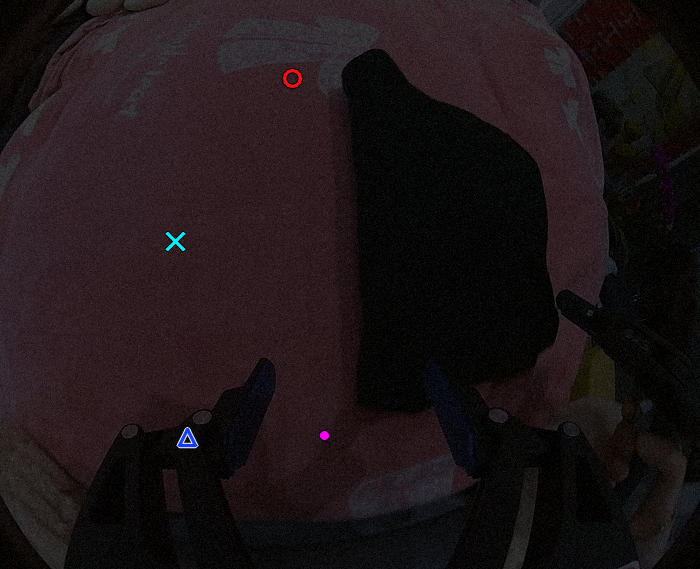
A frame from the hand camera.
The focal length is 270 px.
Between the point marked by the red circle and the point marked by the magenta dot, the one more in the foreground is the point marked by the magenta dot.
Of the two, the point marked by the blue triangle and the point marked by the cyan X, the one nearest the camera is the point marked by the blue triangle.
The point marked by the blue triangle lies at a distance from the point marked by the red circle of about 0.30 m.
